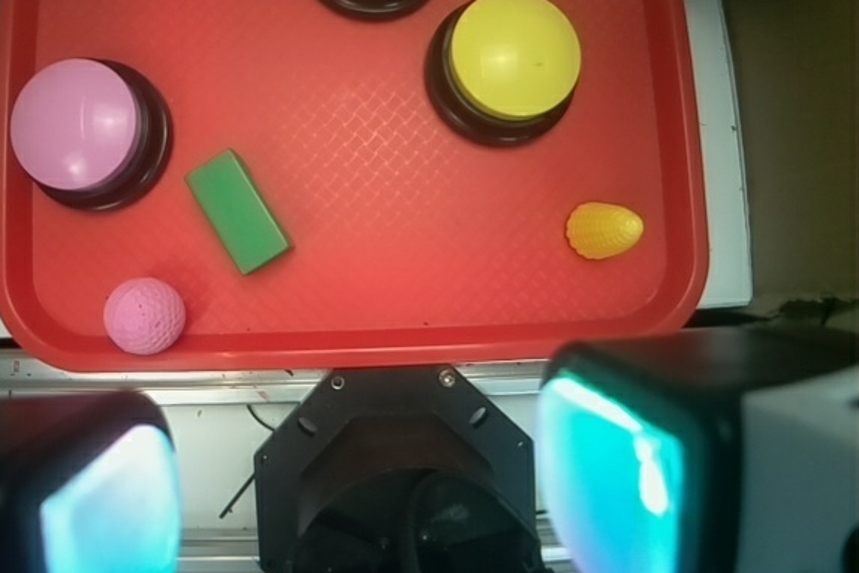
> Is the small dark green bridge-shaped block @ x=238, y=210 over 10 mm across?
Yep.
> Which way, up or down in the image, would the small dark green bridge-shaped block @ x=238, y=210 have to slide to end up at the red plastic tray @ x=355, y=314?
Down.
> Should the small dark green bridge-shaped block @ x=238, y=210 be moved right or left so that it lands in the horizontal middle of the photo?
Right.
